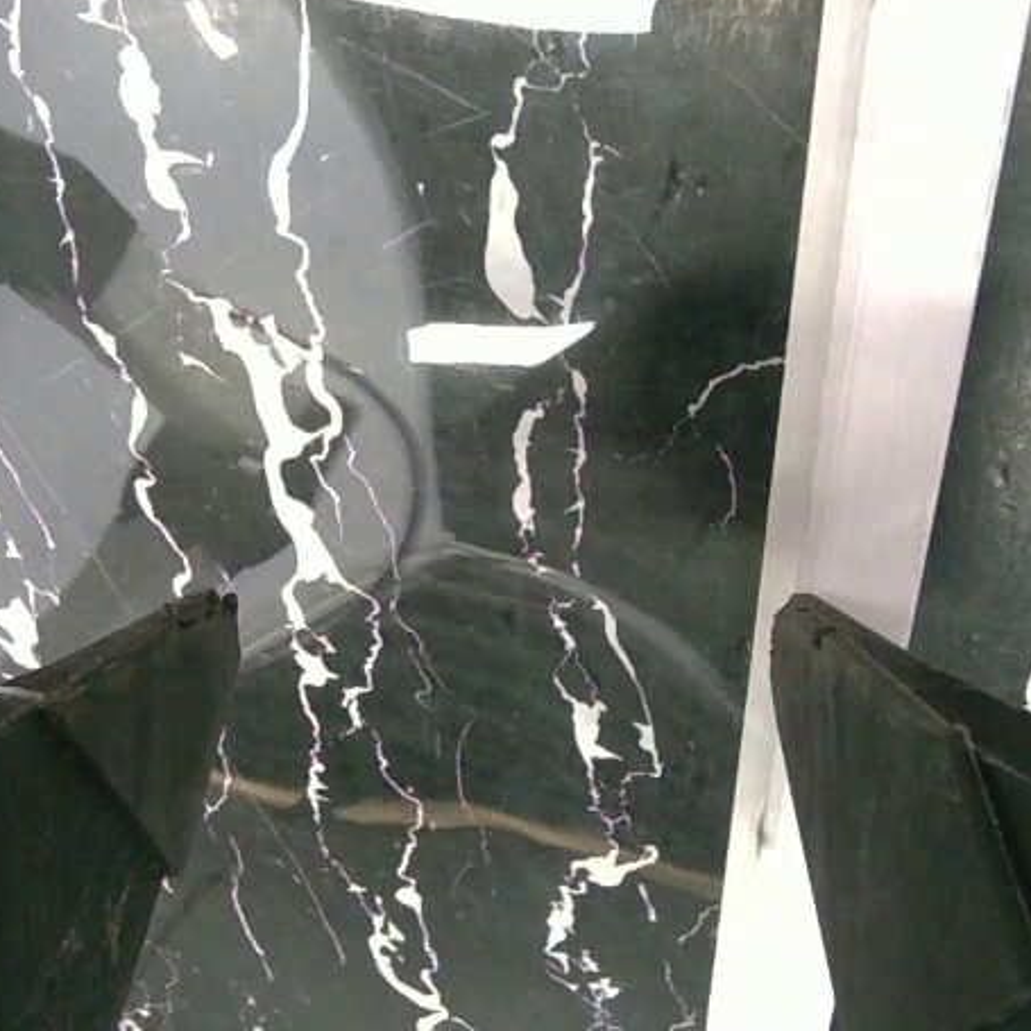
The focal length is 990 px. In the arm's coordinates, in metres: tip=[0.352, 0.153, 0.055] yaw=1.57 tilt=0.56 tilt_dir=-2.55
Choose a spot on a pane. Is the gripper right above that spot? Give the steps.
Pane: pixel (162, 284)
Spot straight below the gripper: (576, 505)
Gap right in the image ≈ -0.085 m
Gap up in the image ≈ 0.036 m
Image right, in the arm's axes = (cos(yaw), sin(yaw)) = (cos(1.57), sin(1.57)) = (0.001, 1.000)
Image up, in the arm's axes = (-sin(yaw), cos(yaw)) = (-1.000, 0.001)
Move = gap right · image right + gap up · image up = -0.085 · (0.001, 1.000) + 0.036 · (-1.000, 0.001) = (-0.036, -0.085) m
Goal = tip + move = (0.352, 0.153) + (-0.036, -0.085) = (0.316, 0.068) m
Distance to move = √((-0.036)² + (-0.085)²) = 0.092 m
Lined up (within 0.02 m)? 0.092 ≥ 0.02, so no
